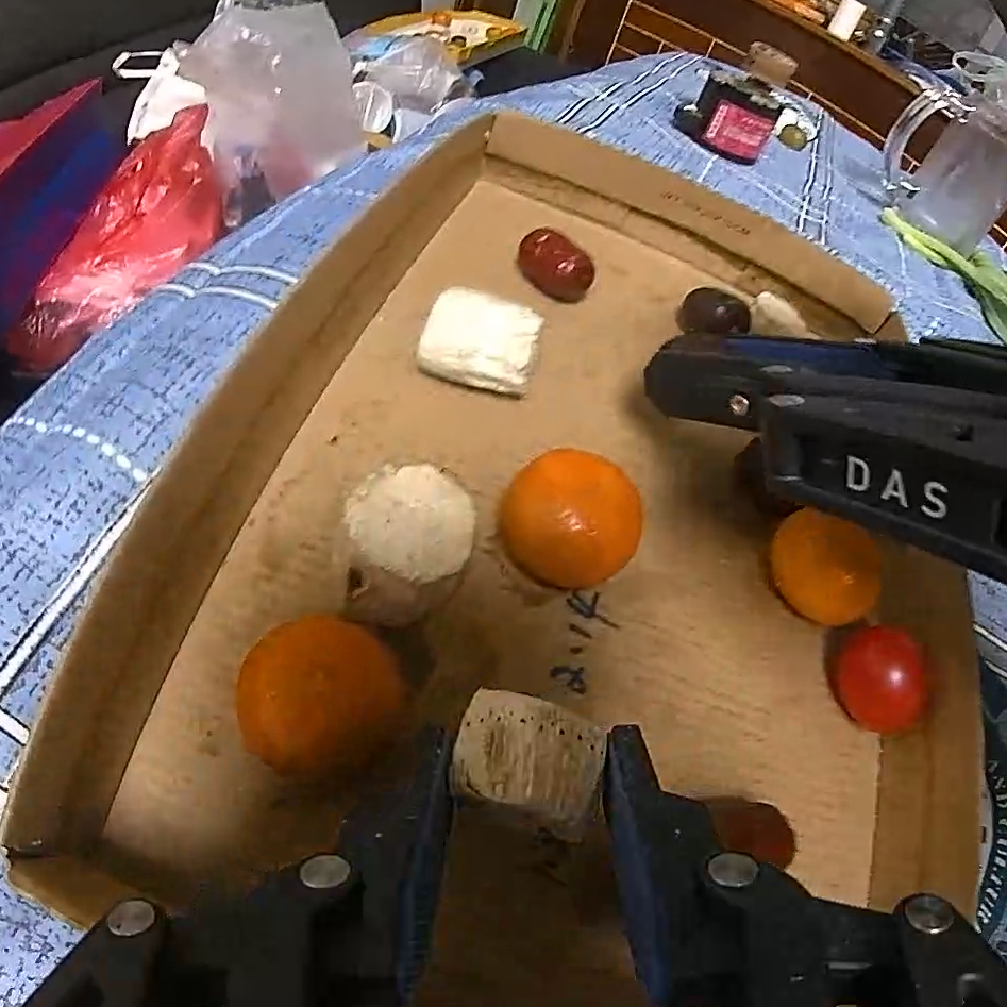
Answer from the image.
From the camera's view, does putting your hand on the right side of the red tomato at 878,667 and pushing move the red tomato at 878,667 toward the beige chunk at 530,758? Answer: yes
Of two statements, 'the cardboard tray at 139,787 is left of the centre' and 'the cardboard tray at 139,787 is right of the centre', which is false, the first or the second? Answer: the second
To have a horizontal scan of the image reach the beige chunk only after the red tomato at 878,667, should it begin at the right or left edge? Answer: right
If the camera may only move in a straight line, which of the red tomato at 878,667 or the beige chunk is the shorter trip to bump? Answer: the beige chunk
